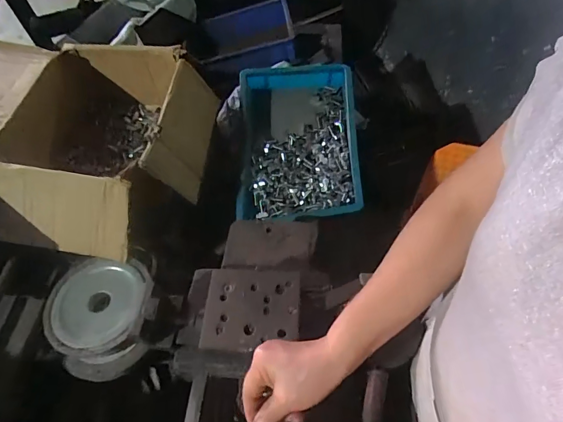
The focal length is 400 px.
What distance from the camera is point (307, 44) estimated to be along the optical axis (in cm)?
114.7

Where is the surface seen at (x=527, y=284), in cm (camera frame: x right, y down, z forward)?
(12.7, 3.8, 20.2)

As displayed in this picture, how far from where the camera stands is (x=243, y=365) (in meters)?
0.506

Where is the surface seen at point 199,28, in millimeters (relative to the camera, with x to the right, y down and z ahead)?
(-253, -570, 1224)

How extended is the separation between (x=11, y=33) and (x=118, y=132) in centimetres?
89.6

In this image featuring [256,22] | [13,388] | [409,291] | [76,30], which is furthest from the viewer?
[76,30]

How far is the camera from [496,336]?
22.5cm

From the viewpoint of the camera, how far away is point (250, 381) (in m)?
0.384

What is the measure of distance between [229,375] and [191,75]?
60.4 cm

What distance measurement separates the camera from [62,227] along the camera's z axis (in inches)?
26.63

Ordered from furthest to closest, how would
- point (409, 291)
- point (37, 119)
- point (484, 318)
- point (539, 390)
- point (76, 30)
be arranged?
1. point (76, 30)
2. point (37, 119)
3. point (409, 291)
4. point (484, 318)
5. point (539, 390)

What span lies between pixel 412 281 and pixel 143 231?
0.542 metres

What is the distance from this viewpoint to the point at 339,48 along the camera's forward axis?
1.271 meters

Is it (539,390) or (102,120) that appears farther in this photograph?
(102,120)

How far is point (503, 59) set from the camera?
1.181m

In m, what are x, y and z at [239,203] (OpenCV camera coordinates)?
(-0.084, -0.017, 0.812)

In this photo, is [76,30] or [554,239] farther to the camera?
[76,30]

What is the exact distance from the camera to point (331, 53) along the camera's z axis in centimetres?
124.9

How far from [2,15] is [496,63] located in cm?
165.5

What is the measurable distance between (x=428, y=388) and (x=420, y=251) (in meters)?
0.163

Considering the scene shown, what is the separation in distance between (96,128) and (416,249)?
76.8 centimetres

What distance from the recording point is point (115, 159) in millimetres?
869
